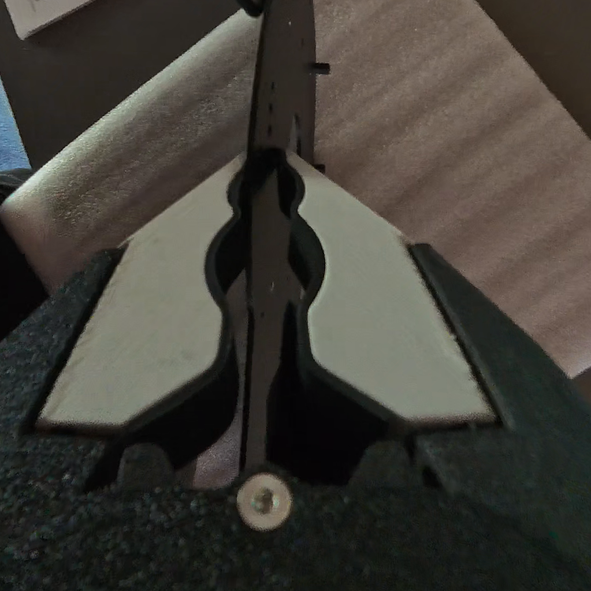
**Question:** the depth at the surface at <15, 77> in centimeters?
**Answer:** 27.5

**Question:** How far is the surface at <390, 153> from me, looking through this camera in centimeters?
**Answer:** 26.0

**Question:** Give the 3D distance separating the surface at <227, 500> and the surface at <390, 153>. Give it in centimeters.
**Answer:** 23.8

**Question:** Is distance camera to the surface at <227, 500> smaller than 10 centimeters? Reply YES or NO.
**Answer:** YES

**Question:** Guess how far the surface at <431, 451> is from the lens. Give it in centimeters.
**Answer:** 6.7

